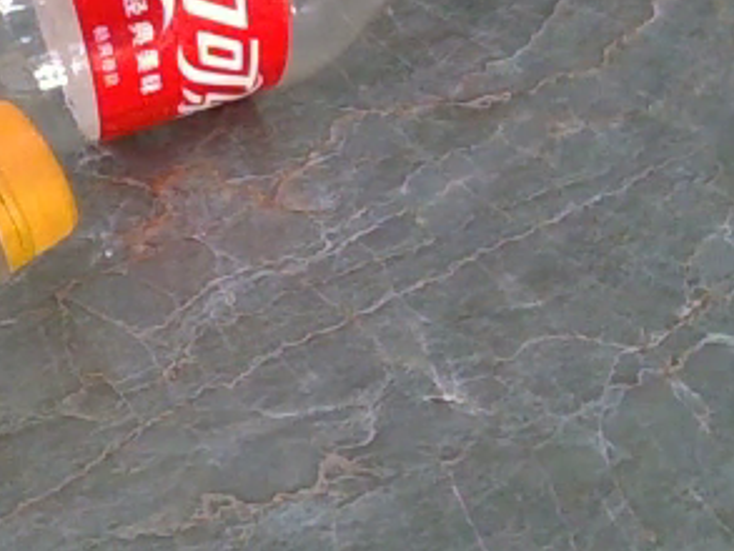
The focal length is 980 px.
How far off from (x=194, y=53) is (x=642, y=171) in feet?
0.358

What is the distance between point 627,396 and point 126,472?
0.098m

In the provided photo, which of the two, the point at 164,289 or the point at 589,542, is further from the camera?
the point at 164,289

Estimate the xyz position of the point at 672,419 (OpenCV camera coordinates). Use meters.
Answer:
(0.057, 0.027, 0.199)

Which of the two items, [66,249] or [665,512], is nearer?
[665,512]

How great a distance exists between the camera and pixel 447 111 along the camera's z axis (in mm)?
250

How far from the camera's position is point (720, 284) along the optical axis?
22.1 centimetres

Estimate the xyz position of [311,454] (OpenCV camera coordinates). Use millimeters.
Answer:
(-11, 34, 186)

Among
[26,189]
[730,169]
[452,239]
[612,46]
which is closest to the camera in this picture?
[26,189]

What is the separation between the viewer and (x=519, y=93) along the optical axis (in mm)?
256

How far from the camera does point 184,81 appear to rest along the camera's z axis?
20.9 cm

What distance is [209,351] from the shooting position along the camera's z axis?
0.651 ft

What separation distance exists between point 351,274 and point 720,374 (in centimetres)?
7.5

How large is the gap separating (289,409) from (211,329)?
0.081 ft

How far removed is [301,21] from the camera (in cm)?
21.9

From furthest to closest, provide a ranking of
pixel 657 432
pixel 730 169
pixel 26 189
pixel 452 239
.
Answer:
1. pixel 730 169
2. pixel 452 239
3. pixel 657 432
4. pixel 26 189

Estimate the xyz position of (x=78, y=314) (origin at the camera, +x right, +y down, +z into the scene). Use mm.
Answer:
(-61, 8, 201)

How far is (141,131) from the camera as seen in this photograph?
0.780ft

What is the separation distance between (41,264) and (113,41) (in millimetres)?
52

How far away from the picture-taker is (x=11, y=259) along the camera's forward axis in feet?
0.565

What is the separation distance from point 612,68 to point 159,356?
143mm

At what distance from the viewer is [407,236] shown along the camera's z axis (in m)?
0.223
